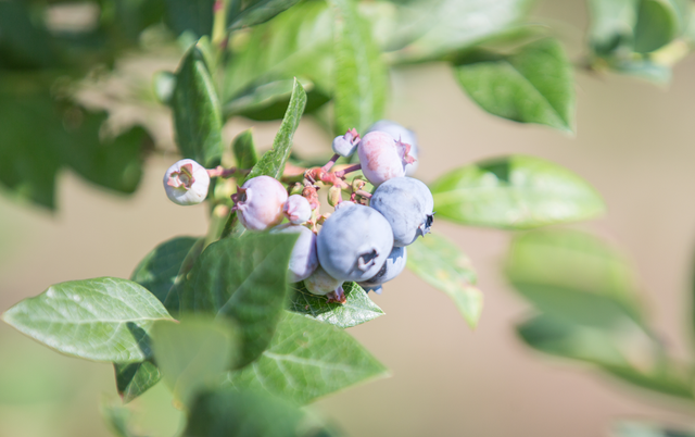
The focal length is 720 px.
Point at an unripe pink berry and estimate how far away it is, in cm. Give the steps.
Pixel: (260, 203)
Endpoints: (247, 228), (273, 178)
Apparent size = sqrt((273 - 247)^2 + (228 - 178)^2) = 56 px
Actual size: about 1.0 cm
Distance from the camera = focal length * actual size / apparent size = 720 * 1.0 / 56 = 12.9 cm
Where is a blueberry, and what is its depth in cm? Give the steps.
Pixel: (354, 242)
Endpoints: (332, 276), (375, 210)
Apparent size = sqrt((375 - 332)^2 + (276 - 210)^2) = 79 px
Actual size: about 1.4 cm
Distance from the camera = focal length * actual size / apparent size = 720 * 1.4 / 79 = 12.8 cm
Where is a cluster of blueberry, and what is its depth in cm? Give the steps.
Pixel: (351, 223)
Endpoints: (168, 195), (431, 214)
Apparent size = sqrt((431 - 168)^2 + (214 - 195)^2) = 264 px
Actual size: about 5.0 cm
Distance from the camera = focal length * actual size / apparent size = 720 * 5.0 / 264 = 13.6 cm
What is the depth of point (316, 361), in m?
0.127
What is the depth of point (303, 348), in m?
0.129
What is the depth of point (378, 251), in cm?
13.0
